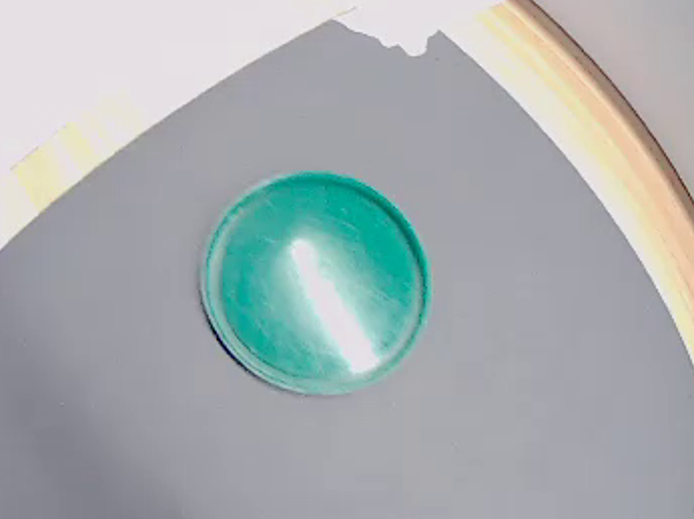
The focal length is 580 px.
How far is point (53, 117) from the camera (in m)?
0.223
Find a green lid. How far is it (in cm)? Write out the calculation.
Location: (313, 273)
Edge pixels: (215, 232), (415, 333)
Size in the image = √((415 − 215)² + (333 − 232)²) = 224 px
Real size ≈ 8.6 cm
Distance from the camera = focal length × real size / size in the image = 580 × 8.6 / 224 = 22.3 cm
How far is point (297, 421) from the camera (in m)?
0.209
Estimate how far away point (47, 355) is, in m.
0.212
